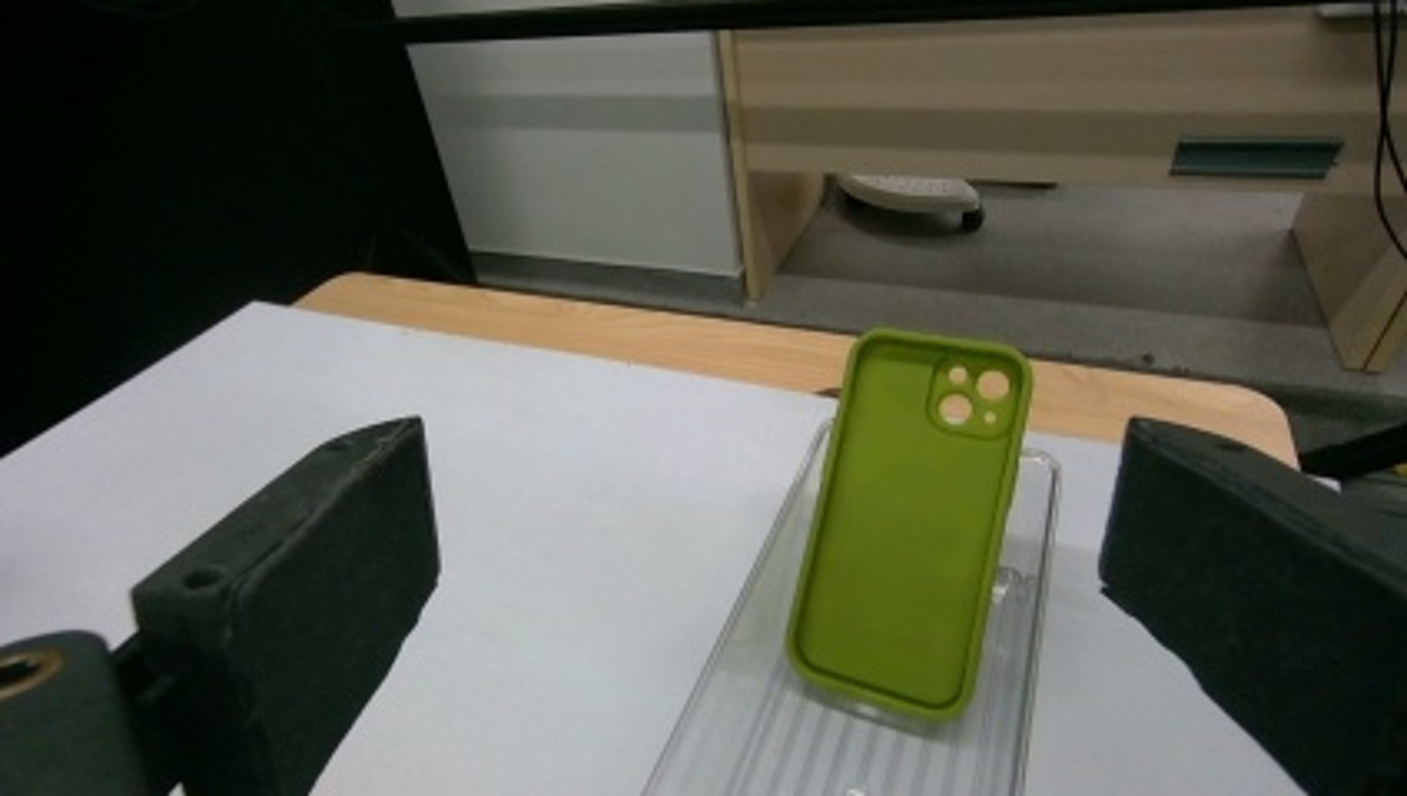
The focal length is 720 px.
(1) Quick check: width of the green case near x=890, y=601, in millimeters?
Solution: Approximately 74 mm.
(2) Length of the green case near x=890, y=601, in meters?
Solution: Approximately 0.152 m.
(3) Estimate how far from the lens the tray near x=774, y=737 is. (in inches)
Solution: Approximately 11.4 in.
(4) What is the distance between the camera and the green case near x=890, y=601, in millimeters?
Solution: Approximately 295 mm.
